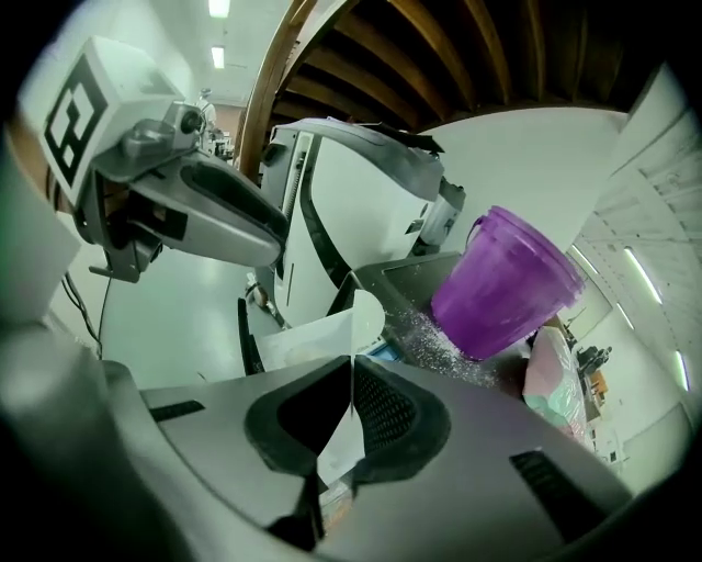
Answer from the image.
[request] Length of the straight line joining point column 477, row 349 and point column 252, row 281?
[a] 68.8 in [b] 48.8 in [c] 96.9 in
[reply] b
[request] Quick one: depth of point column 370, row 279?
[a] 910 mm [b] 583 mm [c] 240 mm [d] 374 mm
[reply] c
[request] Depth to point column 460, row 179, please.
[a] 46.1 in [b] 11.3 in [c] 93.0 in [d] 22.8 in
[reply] a
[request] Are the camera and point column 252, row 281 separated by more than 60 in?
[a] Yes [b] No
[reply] b
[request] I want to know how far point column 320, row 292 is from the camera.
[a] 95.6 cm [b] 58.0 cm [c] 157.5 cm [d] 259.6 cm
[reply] b
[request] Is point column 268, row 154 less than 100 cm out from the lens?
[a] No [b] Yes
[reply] b
